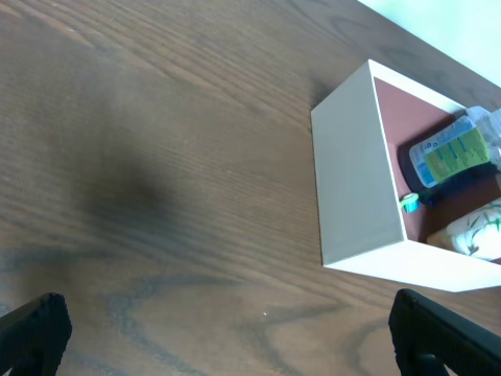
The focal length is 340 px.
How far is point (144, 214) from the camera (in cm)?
26.7
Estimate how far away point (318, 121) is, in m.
0.382
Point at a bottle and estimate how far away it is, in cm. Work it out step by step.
Pixel: (450, 158)
Opposite edges: (466, 109), (496, 174)
Size in the image = √((496 − 466)² + (174 − 109)²) = 72 px
Real size ≈ 7.6 cm
Depth = focal length × real size / size in the image = 340 × 7.6 / 72 = 35.9 cm
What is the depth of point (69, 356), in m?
0.209
